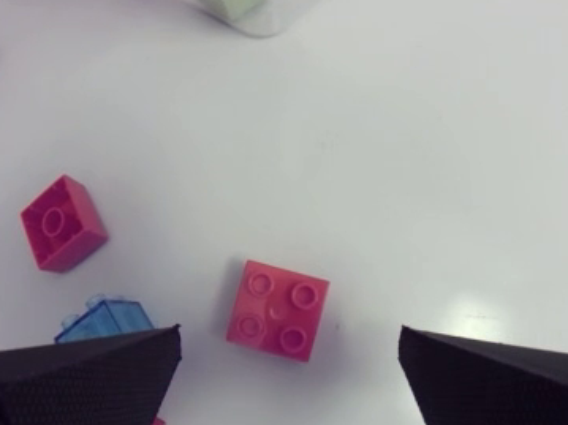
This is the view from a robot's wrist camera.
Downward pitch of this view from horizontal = 75 degrees
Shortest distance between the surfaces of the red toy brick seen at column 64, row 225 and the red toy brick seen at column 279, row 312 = 6 cm
